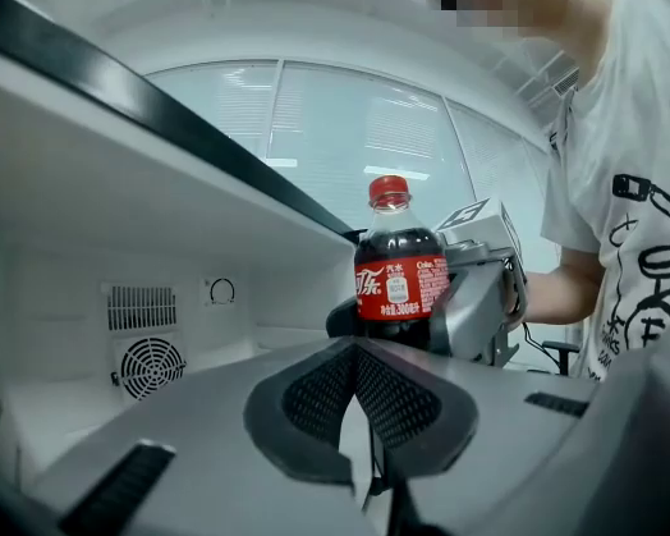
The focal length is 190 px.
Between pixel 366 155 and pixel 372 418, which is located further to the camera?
pixel 366 155

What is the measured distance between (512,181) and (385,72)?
1.208 meters

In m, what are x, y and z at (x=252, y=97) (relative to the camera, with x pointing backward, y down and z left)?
(-0.701, -0.808, 0.425)

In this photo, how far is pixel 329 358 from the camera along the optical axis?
0.090 metres

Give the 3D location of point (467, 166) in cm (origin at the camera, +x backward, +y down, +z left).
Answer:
(-90.4, -60.0, -79.1)

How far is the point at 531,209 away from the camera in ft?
3.384

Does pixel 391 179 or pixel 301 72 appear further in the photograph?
pixel 301 72

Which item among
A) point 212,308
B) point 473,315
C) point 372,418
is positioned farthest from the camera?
point 212,308

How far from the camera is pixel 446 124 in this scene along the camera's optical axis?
91.7 cm

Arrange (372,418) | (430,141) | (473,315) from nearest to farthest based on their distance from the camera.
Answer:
(473,315) → (372,418) → (430,141)

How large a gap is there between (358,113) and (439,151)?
50.0 cm

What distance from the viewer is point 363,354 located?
100mm

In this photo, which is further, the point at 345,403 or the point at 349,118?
the point at 349,118

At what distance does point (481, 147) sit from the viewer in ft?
3.166

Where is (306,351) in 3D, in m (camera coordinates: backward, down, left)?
(-0.096, 0.042, 0.015)

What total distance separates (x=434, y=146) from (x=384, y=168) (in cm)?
40.7

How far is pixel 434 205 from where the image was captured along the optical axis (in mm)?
825

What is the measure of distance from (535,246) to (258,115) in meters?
1.950

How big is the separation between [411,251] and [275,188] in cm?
9.4

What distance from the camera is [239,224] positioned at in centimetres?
12.8

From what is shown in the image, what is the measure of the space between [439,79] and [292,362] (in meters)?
1.876

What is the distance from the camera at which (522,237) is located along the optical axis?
968mm

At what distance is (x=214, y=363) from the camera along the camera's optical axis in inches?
10.51
